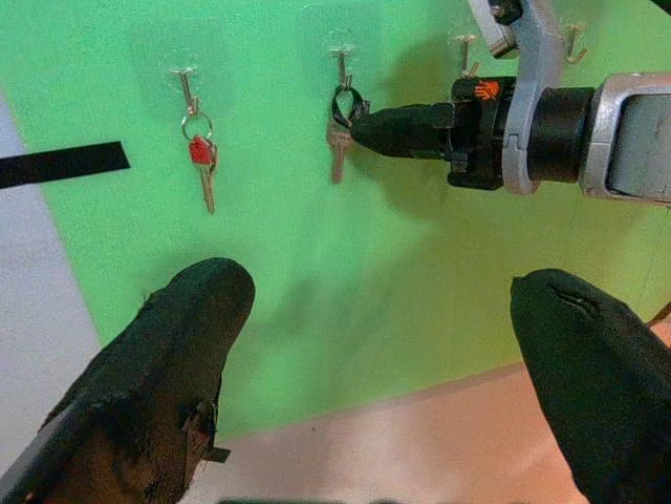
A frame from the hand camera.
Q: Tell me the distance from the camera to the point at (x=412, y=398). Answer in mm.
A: About 421 millimeters
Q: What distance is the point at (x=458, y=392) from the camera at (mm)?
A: About 438 millimeters
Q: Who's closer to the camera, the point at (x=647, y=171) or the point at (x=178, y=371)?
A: The point at (x=178, y=371)
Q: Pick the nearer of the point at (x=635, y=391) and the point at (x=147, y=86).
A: The point at (x=635, y=391)
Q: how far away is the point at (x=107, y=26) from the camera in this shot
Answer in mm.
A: About 223 millimeters
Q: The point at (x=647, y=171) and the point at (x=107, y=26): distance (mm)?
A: About 272 millimeters
